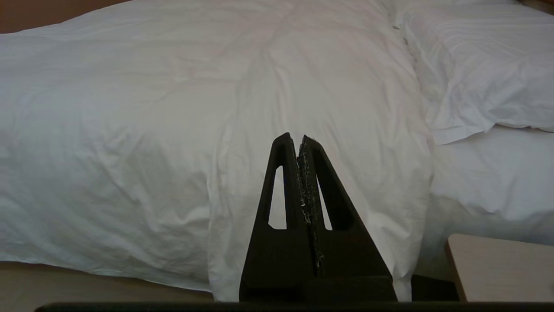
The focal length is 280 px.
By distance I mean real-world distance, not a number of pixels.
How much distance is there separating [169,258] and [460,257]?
0.547m

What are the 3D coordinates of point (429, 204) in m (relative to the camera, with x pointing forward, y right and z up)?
(0.458, 0.248, -0.080)

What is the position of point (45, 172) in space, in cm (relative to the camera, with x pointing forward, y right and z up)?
(61.5, -51.9, -3.7)

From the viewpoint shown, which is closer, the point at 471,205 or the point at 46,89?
the point at 471,205

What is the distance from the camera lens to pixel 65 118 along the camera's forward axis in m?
0.614

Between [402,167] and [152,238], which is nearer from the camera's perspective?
[402,167]

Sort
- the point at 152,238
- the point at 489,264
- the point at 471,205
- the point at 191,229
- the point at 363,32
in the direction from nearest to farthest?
the point at 489,264 → the point at 471,205 → the point at 191,229 → the point at 152,238 → the point at 363,32

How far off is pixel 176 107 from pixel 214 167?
0.608ft

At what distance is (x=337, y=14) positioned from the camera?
1.016 meters

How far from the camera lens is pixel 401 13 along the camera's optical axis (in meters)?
1.109

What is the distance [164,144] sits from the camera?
1.800 ft

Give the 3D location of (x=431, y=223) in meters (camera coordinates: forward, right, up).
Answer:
(0.468, 0.258, -0.115)

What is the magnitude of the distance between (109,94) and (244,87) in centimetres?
31.8

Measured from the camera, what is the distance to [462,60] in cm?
56.1

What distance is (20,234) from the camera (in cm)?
69.1

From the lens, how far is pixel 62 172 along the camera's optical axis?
604mm

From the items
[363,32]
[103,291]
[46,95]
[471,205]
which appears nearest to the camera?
[471,205]

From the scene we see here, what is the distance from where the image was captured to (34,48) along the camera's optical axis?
3.086 ft

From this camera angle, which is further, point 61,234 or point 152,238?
point 61,234

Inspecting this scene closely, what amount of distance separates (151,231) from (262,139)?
323mm

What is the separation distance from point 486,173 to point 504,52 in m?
0.278

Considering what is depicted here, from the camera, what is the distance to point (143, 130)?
22.33 inches

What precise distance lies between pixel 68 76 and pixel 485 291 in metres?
0.987
